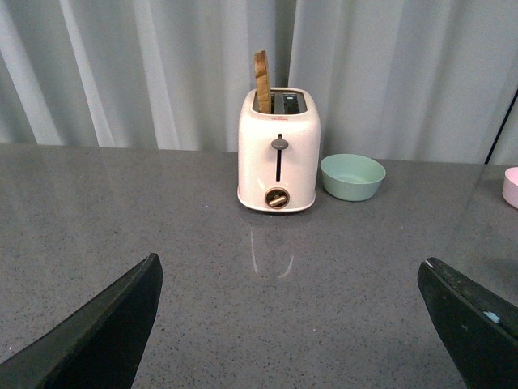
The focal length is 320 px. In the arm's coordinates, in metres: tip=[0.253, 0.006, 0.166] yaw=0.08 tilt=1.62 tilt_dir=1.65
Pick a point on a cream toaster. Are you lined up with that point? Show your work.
Cream toaster: at (279, 142)
Going straight down, the gripper lands: below the image
Offset right in the image ≈ 0.024 m
Offset up in the image ≈ 0.364 m
Image right, in the arm's axes = (cos(yaw), sin(yaw)) = (cos(0.08), sin(0.08)) = (0.997, 0.080)
Image up, in the arm's axes = (-sin(yaw), cos(yaw)) = (-0.080, 0.997)
Move = offset right · image right + offset up · image up = 0.024 · (0.997, 0.080) + 0.364 · (-0.080, 0.997) = (-0.005, 0.365) m
Target = tip + move = (0.253, 0.006) + (-0.005, 0.365) = (0.248, 0.371) m
Distance to move = √((-0.005)² + 0.365²) = 0.365 m
Lined up (within 0.02 m)? 0.365 ≥ 0.02, so no
